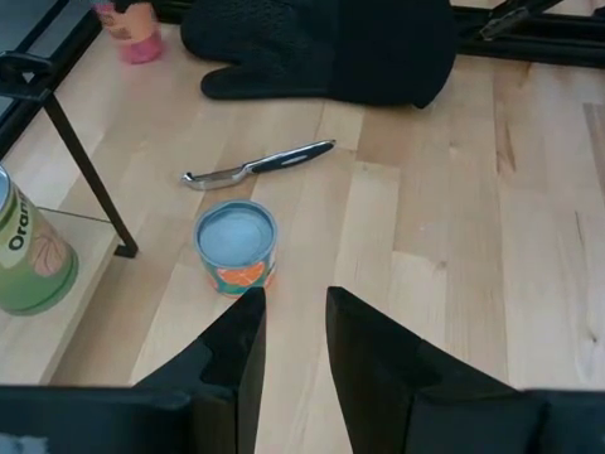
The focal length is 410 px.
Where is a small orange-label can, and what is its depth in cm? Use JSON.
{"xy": [236, 246], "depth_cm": 31.9}
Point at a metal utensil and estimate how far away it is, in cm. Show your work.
Pixel: (259, 164)
Endpoints: (185, 185), (330, 150)
Span in pixels = √((330 − 185)² + (185 − 150)²) = 149 px
Actual span ≈ 15.4 cm
Depth = focal length × actual span / span in pixels = 410 × 15.4 / 149 = 42.4 cm
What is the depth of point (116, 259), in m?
0.38
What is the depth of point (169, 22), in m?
0.58
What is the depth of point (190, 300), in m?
0.35
